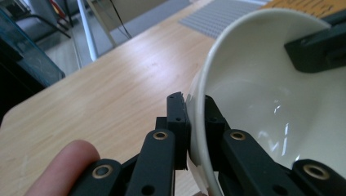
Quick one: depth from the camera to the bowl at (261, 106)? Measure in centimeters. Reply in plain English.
The bowl at (261, 106) has a depth from the camera of 13.0 cm.
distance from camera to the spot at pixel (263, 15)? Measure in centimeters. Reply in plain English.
In camera coordinates, the spot at pixel (263, 15) has a depth of 8.1 cm.
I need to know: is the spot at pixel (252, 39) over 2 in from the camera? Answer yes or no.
Yes
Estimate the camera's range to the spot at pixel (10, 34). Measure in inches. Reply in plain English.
The distance between the lens and the spot at pixel (10, 34) is 50.2 in.
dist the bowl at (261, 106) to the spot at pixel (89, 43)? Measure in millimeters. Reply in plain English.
As the crow flies, the bowl at (261, 106) to the spot at pixel (89, 43) is 1884 mm.
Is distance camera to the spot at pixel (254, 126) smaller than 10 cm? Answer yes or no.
No
